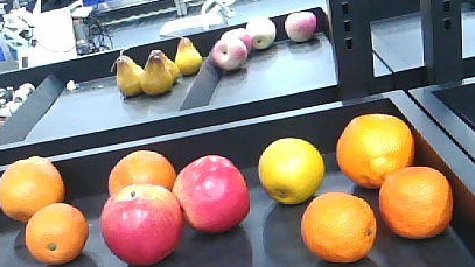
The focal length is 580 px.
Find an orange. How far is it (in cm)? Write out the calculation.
Position in the image: (376, 142)
Edges: (341, 170), (405, 125)
Size in pixels = sqrt((405 - 341)^2 + (170 - 125)^2) = 78 px
Actual size ≈ 9.3 cm
Depth = focal length * actual size / size in pixels = 580 * 9.3 / 78 = 69.2 cm
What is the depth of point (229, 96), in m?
1.241
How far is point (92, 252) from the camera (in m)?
0.743
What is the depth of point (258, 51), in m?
1.541
